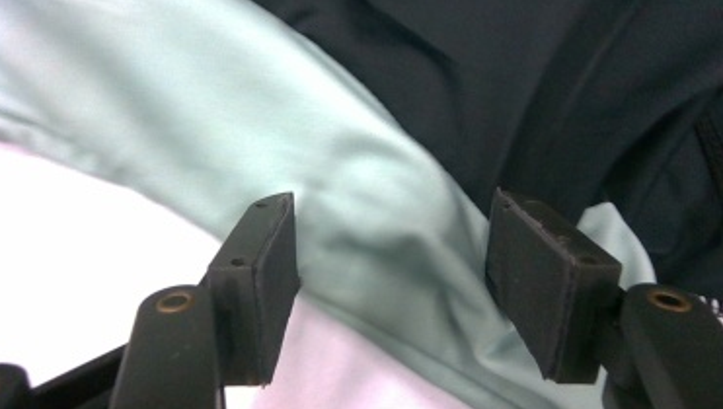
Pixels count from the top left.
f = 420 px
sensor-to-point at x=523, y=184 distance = 12.3 cm
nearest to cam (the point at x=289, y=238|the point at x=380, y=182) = the point at x=289, y=238
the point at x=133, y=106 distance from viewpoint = 12.1 cm
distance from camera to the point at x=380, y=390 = 12.4 cm
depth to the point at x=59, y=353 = 13.2 cm
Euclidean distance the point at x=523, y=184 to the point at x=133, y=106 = 11.6 cm
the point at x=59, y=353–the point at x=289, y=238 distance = 9.5 cm
